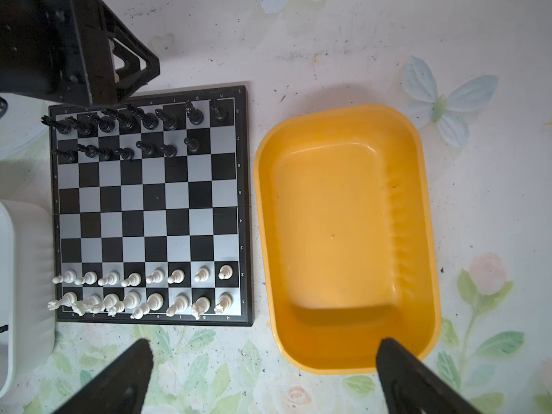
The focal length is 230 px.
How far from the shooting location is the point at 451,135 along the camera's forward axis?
293mm

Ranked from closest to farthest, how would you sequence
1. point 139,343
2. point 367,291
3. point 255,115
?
point 139,343, point 367,291, point 255,115

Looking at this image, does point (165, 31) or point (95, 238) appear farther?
point (165, 31)

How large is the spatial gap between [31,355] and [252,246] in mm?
318

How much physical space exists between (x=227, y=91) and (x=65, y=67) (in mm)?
169

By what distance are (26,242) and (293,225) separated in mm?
336

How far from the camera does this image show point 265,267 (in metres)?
0.237

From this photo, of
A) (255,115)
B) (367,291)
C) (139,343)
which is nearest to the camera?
(139,343)

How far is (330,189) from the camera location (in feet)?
0.971

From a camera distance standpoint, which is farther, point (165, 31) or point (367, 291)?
point (165, 31)

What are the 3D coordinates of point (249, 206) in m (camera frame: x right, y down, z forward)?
(-0.034, 0.000, 0.295)

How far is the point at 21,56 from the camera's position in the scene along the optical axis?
13.5 centimetres

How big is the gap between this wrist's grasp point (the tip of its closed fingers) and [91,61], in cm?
19.7

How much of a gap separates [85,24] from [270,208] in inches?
8.17

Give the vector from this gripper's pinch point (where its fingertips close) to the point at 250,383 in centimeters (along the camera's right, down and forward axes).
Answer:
(-2.8, 16.5, 20.8)

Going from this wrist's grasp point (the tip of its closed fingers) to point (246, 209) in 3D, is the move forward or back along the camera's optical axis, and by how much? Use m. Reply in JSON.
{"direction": "forward", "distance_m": 0.201}

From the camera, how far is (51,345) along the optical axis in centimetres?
30.9

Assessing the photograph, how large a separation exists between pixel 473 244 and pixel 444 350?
124 mm

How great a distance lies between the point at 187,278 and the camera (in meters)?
0.293

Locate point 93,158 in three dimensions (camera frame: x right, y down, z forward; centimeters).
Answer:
(-25.0, -6.1, 30.9)

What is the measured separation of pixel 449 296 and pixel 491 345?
7.1cm

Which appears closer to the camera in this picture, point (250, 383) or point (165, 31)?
point (250, 383)

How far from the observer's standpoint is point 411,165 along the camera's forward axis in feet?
0.790

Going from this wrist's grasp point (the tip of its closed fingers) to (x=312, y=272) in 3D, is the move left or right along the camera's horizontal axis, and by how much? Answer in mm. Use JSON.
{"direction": "right", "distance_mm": 51}

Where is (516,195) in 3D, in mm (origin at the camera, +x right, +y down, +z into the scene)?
(279, -12, 285)

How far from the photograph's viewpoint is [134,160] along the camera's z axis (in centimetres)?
30.4

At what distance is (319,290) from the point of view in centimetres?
29.3
